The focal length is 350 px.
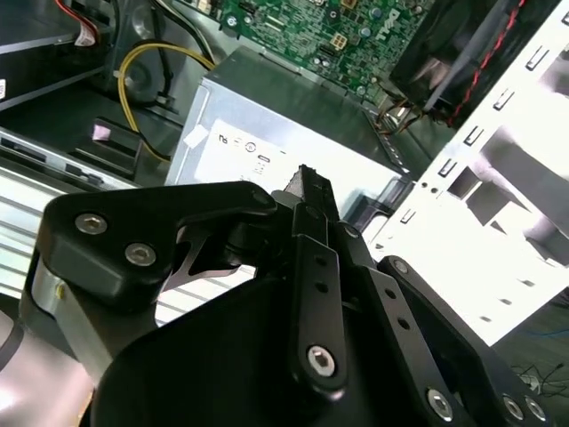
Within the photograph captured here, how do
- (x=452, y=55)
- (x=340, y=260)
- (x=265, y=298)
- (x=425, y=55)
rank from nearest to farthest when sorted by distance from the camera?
(x=265, y=298) → (x=340, y=260) → (x=452, y=55) → (x=425, y=55)

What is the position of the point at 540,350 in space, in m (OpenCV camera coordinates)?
(1.300, 0.710, 1.762)

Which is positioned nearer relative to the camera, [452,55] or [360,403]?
[360,403]

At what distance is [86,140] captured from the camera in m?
0.219

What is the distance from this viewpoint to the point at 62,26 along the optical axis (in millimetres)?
263

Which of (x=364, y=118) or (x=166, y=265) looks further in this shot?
(x=364, y=118)

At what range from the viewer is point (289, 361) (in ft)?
0.209

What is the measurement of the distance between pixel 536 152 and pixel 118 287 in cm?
42.6

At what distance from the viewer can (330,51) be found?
0.309 metres

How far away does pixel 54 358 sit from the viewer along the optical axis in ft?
1.298

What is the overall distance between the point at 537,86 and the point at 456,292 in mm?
276

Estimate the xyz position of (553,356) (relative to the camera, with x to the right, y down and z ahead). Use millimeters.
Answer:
(1383, 746, 1783)

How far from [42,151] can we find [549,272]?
1.860 feet

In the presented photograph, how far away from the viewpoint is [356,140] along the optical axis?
0.782 feet

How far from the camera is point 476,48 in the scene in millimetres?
179

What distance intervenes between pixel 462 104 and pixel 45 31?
0.276m

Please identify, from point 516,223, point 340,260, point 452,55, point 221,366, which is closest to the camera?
point 221,366

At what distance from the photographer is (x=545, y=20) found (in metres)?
0.161

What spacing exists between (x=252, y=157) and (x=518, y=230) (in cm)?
36.3

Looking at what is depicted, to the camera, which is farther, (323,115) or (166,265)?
(323,115)

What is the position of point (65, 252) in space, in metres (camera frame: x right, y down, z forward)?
(-0.044, 0.008, 0.071)

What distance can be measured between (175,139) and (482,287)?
0.436 metres

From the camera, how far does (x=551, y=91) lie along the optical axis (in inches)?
13.03
